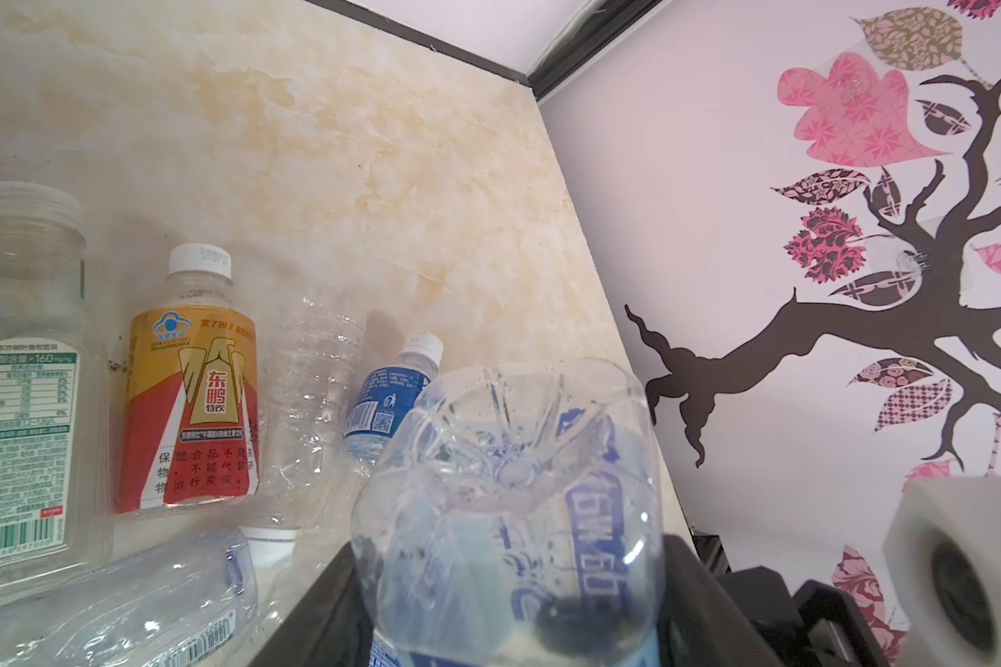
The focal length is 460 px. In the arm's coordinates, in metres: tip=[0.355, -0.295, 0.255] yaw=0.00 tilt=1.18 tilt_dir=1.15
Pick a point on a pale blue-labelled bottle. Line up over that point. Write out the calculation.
Pale blue-labelled bottle: pixel (392, 388)
Spot straight below the gripper: (197, 591)
Error right in the image ≈ 0.080 m
Error up in the image ≈ 0.111 m
Image right, in the arm's axes = (cos(yaw), sin(yaw)) = (cos(0.00), sin(0.00)) = (1.000, 0.000)
Image up, in the arm's axes = (-sin(yaw), cos(yaw)) = (0.000, 1.000)
Move = error right × image right + error up × image up = 0.080 × (1.000, 0.000) + 0.111 × (0.000, 1.000) = (0.080, 0.111) m
New position = tip + move = (0.355, -0.295) + (0.080, 0.111) = (0.435, -0.184) m
Length of the move = √(0.080² + 0.111²) = 0.137 m
Lined up before the move (within 0.02 m)? 0.137 ≥ 0.02, so no
